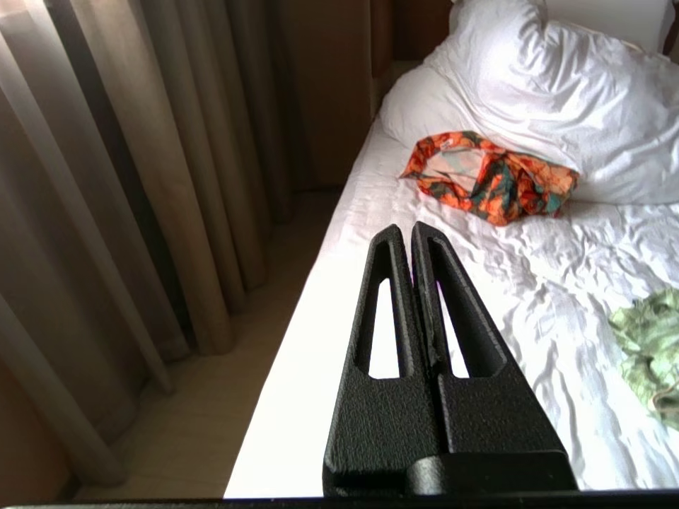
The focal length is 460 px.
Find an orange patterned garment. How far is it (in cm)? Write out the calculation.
Location: (496, 182)
Opposite edges: (475, 214), (501, 147)
Size in pixels = √((501 − 475)² + (214 − 147)²) = 72 px
Physical size ≈ 18.5 cm
Depth = focal length × physical size / size in pixels = 460 × 18.5 / 72 = 118.2 cm
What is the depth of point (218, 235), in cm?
139.5
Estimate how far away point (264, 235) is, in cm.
196.0
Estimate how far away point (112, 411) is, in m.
1.043
